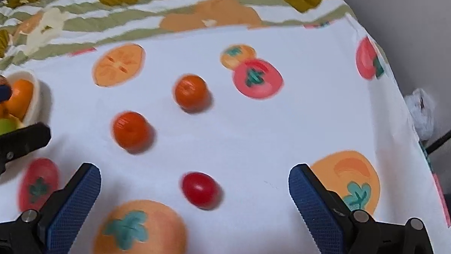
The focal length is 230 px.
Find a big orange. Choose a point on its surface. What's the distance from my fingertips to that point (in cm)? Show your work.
Where the fingertips would meet: pixel (193, 164), depth ≈ 12.9 cm
Big orange: pixel (121, 63), depth ≈ 32.9 cm
Ahead = object depth - fingertip depth = 32.9 - 12.9 = 20.0 cm
Right of the fingertips ≈ -10.6 cm
Down from the fingertips ≈ -9.2 cm
Distance = √(ahead² + right² + down²) = √(20.0² + (-10.6)² + (-9.2)²) = 24.4 cm
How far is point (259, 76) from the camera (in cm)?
27.1
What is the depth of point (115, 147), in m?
0.247
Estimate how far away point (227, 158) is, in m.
0.219
